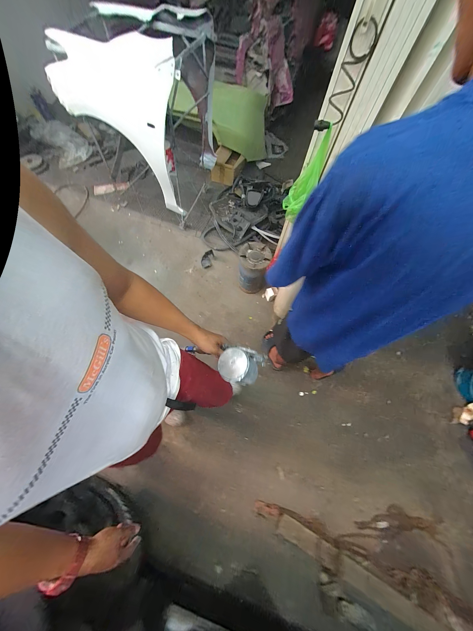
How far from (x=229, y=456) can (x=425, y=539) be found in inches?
45.06

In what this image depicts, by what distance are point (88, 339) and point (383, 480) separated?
68.16 inches

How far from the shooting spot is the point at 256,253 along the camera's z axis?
1.388 m

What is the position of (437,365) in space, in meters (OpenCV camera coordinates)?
(1.422, 0.351, 1.487)

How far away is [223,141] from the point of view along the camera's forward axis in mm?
1941

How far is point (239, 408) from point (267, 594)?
83.1 centimetres

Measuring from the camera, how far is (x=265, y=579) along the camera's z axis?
1.041 meters

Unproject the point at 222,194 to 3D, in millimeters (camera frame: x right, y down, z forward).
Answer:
(-127, -1088, 1887)

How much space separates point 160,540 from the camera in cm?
105.8

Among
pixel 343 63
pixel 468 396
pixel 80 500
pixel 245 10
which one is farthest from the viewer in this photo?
pixel 245 10

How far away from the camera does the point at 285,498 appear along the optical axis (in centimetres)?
117.4

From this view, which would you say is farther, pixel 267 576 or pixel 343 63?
pixel 267 576

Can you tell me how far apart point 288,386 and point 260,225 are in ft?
4.415

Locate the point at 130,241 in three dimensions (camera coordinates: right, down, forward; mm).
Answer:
(-917, -641, 1819)

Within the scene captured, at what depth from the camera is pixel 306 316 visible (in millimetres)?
696

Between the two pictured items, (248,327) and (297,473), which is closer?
(297,473)

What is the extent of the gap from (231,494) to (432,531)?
1125mm

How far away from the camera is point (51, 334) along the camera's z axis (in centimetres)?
20.6

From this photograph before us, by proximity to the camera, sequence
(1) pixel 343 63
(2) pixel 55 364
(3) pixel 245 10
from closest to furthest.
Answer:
(2) pixel 55 364 → (1) pixel 343 63 → (3) pixel 245 10

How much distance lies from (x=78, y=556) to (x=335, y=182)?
81.5 centimetres

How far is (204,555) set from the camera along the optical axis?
1.058m

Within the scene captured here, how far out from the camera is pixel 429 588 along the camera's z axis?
1.063m

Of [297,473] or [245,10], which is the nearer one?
[297,473]
